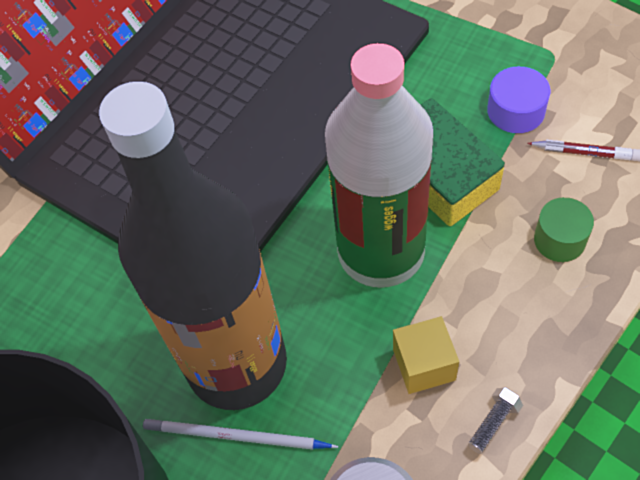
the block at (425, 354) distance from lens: 60.8 cm.
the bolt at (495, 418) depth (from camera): 60.7 cm.
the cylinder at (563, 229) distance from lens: 65.7 cm.
